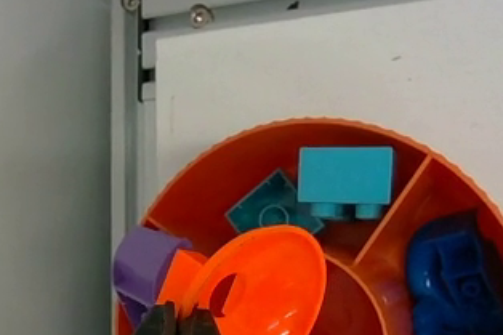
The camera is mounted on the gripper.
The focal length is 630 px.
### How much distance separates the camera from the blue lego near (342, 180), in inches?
8.3

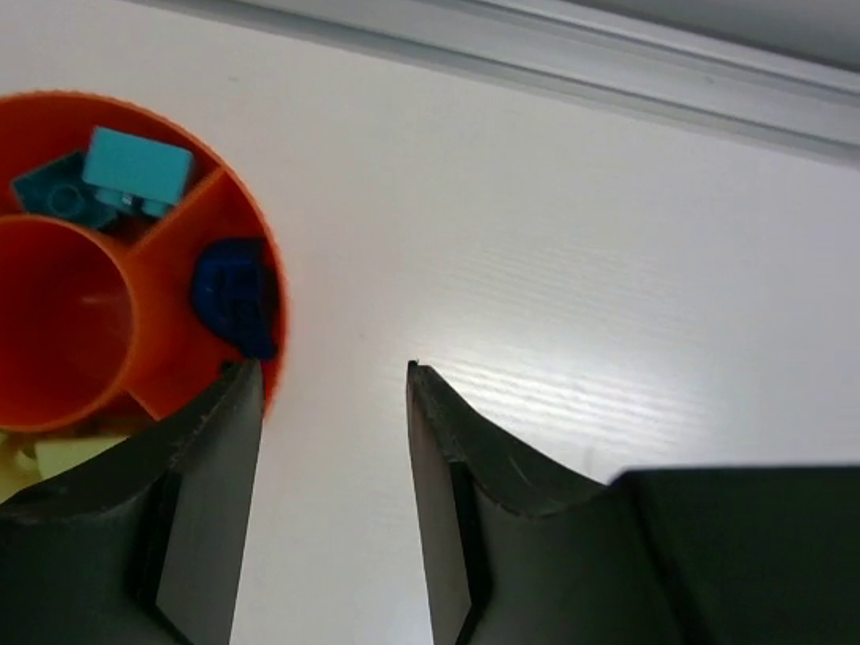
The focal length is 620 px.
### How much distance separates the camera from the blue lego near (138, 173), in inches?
8.0

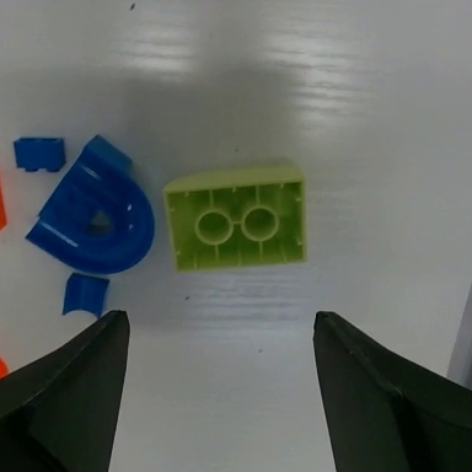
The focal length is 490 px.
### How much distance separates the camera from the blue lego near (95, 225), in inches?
7.4

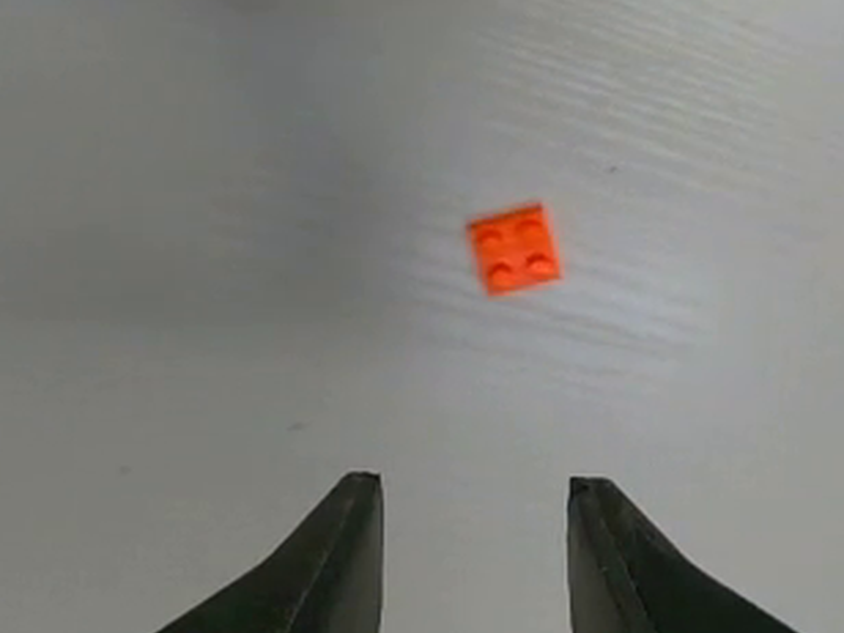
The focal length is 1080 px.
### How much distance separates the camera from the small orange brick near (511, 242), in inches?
8.7

